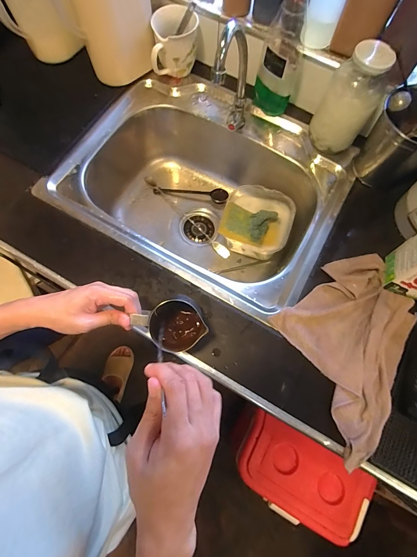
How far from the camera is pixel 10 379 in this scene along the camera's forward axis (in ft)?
1.279

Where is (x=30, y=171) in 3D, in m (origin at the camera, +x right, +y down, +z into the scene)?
(-0.358, -0.215, 0.567)

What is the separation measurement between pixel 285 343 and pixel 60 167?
0.548 metres

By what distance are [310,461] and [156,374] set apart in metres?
0.783

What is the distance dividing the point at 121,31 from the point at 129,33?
0.018 metres

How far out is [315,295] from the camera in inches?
19.52

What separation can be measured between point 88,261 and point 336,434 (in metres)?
0.496

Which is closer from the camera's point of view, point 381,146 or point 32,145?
point 381,146

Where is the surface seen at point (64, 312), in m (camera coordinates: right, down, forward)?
(-0.181, 0.043, 0.355)

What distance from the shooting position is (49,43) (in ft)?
2.006

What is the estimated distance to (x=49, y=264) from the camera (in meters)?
0.500

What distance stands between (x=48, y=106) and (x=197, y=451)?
73.9 centimetres

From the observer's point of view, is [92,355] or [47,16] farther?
[92,355]

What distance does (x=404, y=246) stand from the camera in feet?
1.574

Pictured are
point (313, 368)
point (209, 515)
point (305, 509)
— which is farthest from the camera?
point (209, 515)

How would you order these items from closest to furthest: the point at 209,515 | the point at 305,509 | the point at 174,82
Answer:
the point at 174,82
the point at 305,509
the point at 209,515

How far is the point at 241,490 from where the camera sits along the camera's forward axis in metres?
1.160

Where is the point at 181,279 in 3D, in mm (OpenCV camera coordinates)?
(-47, 2, 501)

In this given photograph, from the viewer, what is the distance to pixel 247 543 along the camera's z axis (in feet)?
3.566

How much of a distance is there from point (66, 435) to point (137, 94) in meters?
0.697

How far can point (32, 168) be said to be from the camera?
56.8 centimetres

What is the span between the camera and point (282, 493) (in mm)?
779

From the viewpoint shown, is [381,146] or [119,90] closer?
[381,146]
